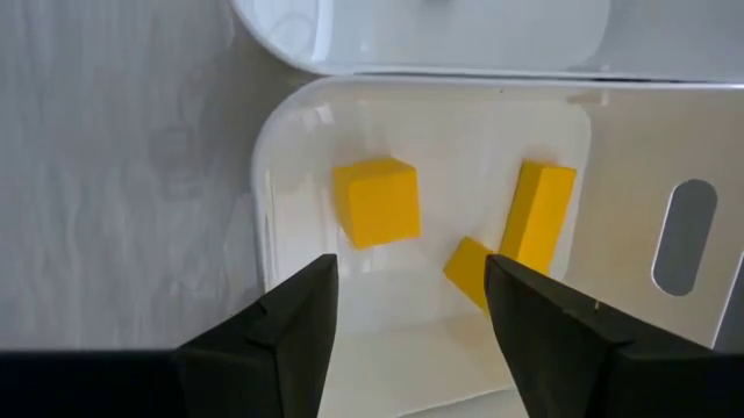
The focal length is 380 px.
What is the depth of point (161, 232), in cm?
16.3
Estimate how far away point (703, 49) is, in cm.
15.4
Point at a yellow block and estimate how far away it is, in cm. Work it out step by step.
Position in the image: (546, 180)
Opposite edges: (511, 208), (563, 222)
Apparent span = sqrt((563 - 511)^2 + (222 - 208)^2) = 54 px
True span: about 2.9 cm
Distance = focal length * true span / apparent span = 380 * 2.9 / 54 = 20.4 cm
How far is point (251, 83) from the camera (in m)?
0.158
